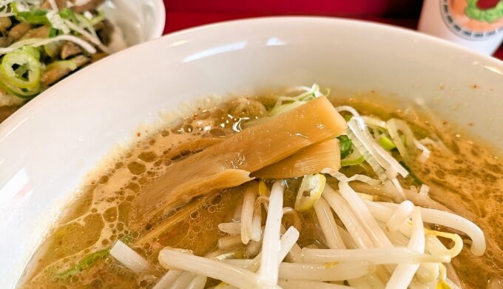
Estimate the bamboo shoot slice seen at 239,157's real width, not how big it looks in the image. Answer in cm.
1.4 cm
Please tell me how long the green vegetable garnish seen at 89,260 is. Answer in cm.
2.4 cm
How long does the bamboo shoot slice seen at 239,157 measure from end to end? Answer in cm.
6.6 cm
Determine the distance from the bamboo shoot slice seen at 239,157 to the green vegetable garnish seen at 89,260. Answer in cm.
5.2 cm
